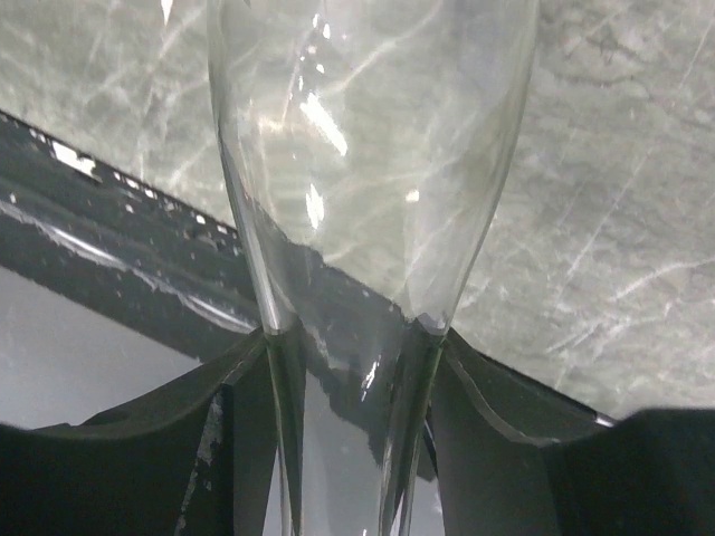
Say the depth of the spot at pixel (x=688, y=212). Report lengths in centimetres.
around 27.6 cm
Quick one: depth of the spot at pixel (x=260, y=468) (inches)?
around 4.4 in
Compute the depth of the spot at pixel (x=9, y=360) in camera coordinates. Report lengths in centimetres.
around 42.3 cm
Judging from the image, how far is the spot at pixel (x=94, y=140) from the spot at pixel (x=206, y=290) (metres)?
around 0.124 m
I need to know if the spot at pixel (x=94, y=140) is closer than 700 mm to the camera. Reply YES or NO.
YES
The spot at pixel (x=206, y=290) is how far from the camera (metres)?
around 0.358 m
